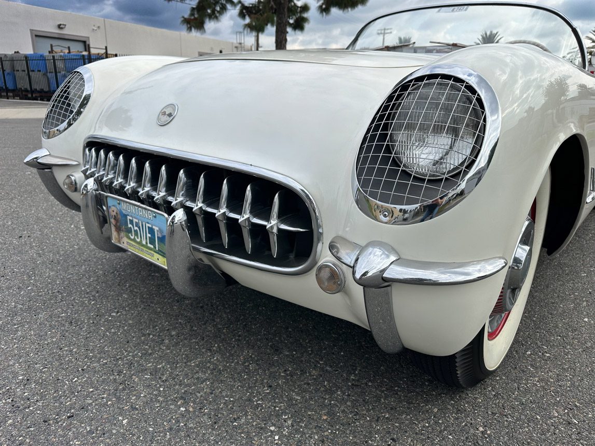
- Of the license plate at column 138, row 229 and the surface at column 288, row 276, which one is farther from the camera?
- the license plate at column 138, row 229
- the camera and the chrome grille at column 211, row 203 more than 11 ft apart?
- no
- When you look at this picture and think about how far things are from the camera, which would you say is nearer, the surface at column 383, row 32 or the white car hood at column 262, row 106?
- the white car hood at column 262, row 106
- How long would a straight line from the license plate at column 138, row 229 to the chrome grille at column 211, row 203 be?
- about 0.9 ft
